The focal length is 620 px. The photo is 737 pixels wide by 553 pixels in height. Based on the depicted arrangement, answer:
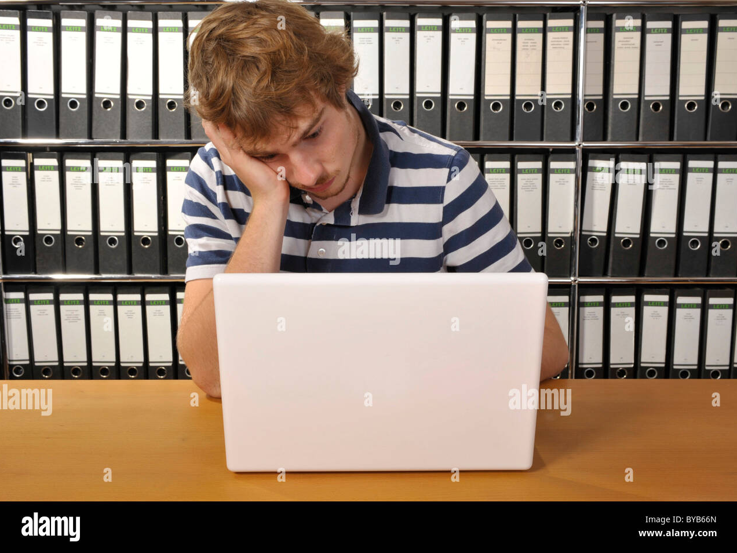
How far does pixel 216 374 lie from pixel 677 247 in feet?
4.87

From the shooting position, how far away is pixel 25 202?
1787 millimetres

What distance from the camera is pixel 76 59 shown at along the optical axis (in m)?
1.71

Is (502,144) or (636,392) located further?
(502,144)

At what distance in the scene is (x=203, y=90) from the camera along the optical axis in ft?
3.11

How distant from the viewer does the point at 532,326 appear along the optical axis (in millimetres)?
598

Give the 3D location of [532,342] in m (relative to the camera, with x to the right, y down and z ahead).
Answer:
(0.16, 0.06, 0.60)

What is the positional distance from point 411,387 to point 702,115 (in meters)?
1.57

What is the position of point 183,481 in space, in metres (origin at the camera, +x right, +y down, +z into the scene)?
(-0.19, 0.22, 0.65)

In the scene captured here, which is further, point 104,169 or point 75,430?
point 104,169

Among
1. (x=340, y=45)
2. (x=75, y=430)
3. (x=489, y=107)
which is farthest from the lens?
(x=489, y=107)

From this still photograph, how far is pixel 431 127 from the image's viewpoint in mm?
1770

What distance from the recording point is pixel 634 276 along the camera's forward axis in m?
1.84

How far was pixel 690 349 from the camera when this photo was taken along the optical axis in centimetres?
184

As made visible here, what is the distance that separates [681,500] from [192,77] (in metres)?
0.88

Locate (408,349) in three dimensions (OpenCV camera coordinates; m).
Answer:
(0.04, 0.07, 0.60)

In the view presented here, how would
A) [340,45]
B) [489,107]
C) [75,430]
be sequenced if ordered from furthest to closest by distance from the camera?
[489,107] > [340,45] > [75,430]

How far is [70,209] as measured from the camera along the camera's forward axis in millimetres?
1778

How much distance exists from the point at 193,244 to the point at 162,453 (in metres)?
0.47

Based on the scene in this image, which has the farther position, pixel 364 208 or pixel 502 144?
pixel 502 144

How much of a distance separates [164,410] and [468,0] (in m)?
1.39

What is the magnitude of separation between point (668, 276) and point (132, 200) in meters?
1.59

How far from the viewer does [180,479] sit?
2.14 feet
